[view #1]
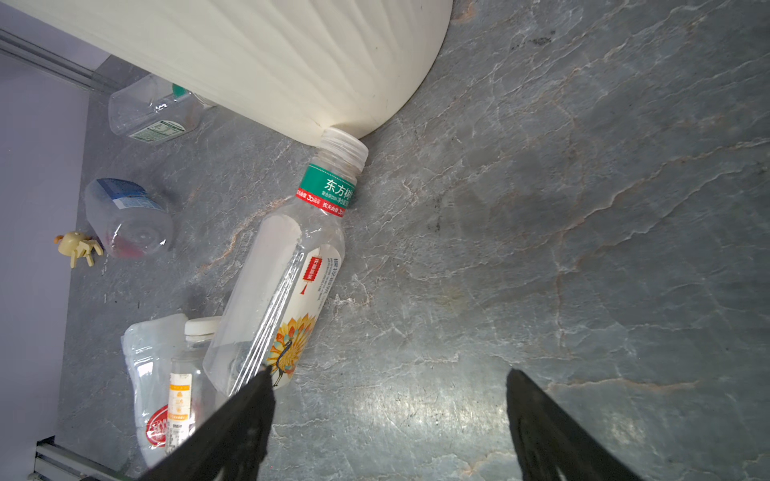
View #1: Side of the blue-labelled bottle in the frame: left.
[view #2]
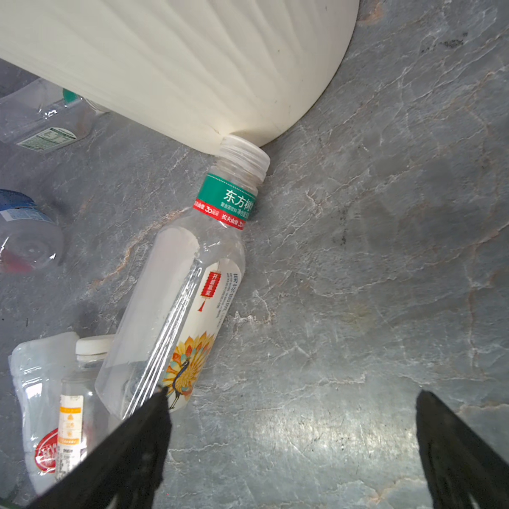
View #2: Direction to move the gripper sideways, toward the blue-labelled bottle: left.
